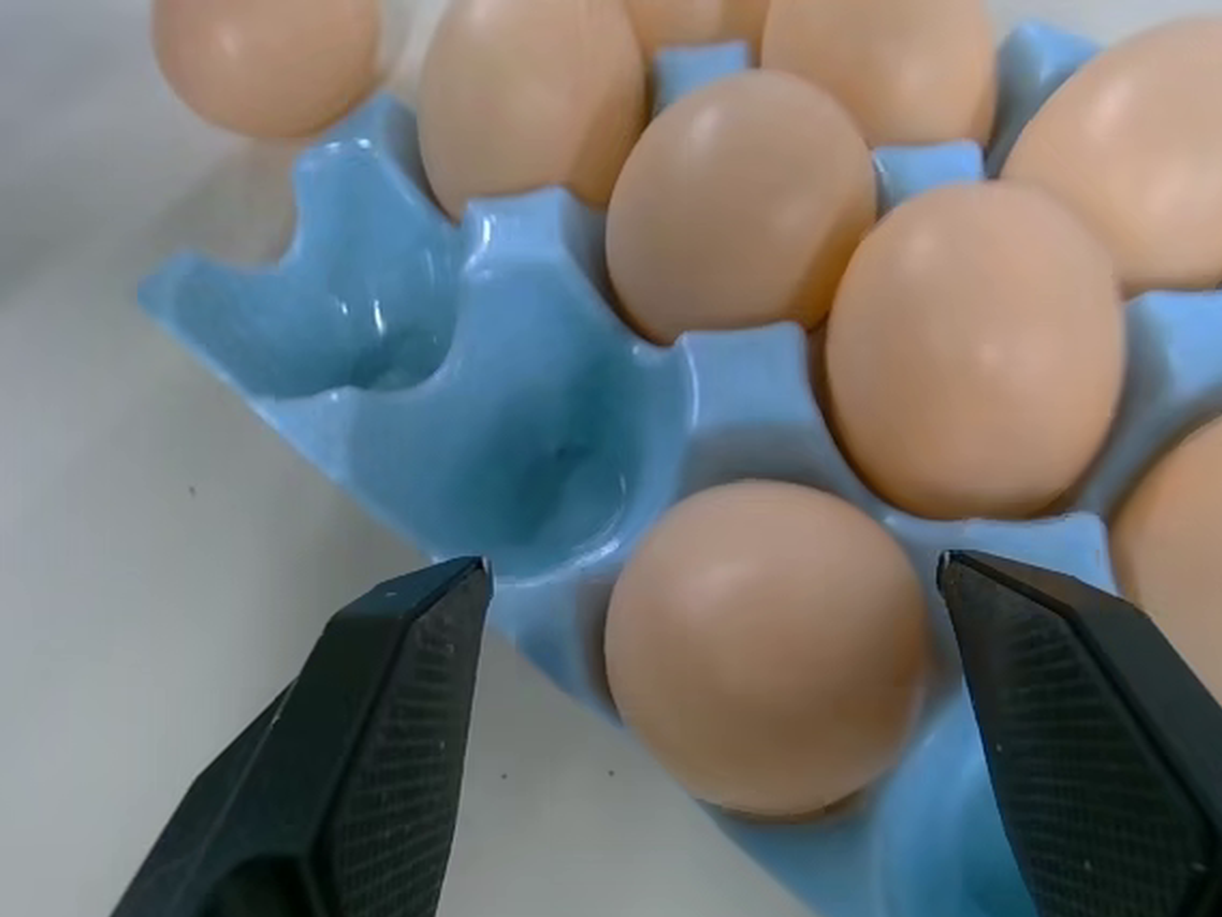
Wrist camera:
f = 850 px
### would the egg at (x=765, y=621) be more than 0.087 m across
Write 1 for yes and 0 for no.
0

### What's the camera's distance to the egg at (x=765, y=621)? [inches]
Somewhere near 3.5 in.

